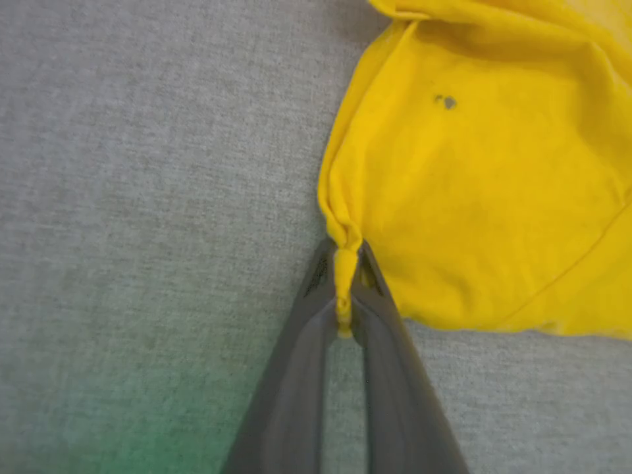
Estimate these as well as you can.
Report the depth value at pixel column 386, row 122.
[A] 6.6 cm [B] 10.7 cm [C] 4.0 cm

B

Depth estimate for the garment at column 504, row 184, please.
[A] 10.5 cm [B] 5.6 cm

A

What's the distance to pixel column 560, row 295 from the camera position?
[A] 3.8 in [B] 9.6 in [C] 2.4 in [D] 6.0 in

A

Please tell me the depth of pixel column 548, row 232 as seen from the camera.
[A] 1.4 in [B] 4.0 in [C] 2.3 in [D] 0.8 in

B

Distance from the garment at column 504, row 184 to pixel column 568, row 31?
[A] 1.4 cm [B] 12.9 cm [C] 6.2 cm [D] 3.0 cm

C

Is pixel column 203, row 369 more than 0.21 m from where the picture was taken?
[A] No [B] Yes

A

